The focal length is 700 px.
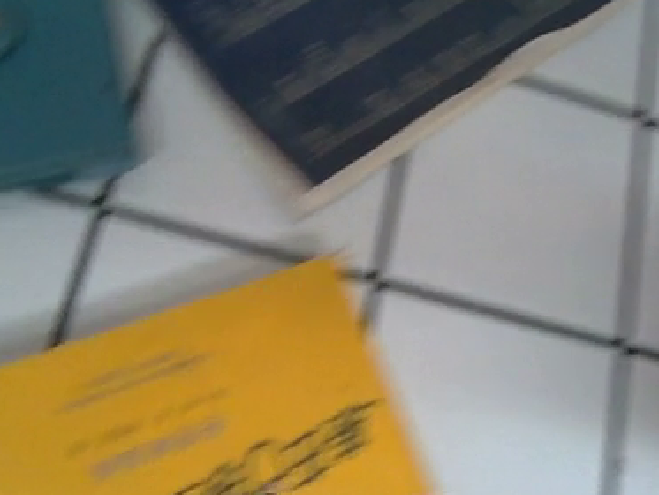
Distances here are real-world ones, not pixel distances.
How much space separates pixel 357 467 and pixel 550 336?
92 mm

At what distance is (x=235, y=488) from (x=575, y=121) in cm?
19.7

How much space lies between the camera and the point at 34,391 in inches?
7.98

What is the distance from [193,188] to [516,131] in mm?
130

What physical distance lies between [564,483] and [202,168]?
171 mm

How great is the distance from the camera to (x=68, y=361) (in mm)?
208

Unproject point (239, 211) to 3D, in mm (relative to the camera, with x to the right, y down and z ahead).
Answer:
(-32, -13, 249)

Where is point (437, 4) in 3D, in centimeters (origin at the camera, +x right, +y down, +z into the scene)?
(4.3, -9.6, 28.0)

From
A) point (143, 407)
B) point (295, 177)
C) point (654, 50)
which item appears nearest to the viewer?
point (143, 407)

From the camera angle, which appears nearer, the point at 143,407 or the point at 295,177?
the point at 143,407

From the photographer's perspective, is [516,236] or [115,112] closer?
[115,112]

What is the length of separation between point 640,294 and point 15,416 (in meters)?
0.23

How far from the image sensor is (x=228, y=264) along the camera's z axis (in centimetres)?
24.3

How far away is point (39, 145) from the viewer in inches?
8.91

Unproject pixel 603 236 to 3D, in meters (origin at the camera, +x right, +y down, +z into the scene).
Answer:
(0.108, -0.004, 0.276)

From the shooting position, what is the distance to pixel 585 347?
261 millimetres

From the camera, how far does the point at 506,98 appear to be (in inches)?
11.23

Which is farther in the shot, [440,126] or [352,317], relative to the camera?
[440,126]

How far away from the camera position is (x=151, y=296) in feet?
0.77

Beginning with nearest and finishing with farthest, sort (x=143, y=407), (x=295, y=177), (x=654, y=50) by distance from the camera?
1. (x=143, y=407)
2. (x=295, y=177)
3. (x=654, y=50)

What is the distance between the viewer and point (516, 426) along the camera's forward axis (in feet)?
0.81

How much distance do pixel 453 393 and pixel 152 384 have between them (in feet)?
0.34

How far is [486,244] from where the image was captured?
26.5 centimetres
